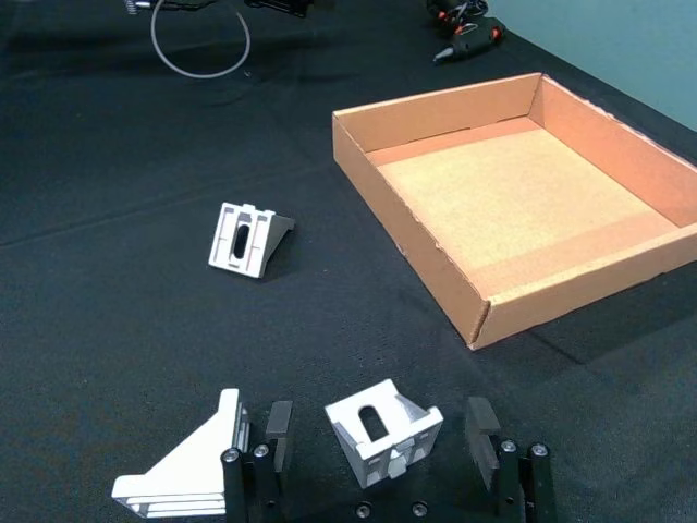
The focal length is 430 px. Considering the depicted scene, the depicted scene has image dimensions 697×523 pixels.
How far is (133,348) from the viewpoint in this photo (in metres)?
0.229

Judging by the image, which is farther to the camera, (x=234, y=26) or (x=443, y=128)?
(x=234, y=26)

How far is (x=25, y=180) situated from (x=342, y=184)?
0.243 m

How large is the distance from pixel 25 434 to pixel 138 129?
0.887 ft

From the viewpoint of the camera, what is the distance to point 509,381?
0.219 meters

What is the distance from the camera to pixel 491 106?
1.238 feet

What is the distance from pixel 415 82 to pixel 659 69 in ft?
1.554

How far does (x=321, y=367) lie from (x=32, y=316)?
0.168m

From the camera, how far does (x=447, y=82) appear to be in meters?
0.454

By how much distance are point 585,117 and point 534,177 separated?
0.071 m

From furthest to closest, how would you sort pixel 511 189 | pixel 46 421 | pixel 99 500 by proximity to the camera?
pixel 511 189 → pixel 46 421 → pixel 99 500

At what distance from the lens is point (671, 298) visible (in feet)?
0.851

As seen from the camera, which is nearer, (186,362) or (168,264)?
(186,362)

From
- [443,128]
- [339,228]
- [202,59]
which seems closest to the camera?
[339,228]

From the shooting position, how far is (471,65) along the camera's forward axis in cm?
48.3

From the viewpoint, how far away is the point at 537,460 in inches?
4.95

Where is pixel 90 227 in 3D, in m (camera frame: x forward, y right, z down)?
(0.292, -0.176, -0.024)

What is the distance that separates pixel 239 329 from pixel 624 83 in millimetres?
786

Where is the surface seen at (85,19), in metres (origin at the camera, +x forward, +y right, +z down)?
(0.552, -0.340, -0.316)

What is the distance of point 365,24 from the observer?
0.563m

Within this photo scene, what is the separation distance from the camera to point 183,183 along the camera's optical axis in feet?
1.070

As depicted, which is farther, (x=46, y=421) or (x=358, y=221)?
(x=358, y=221)

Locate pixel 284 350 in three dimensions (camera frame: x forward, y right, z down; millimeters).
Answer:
(230, -34, 47)
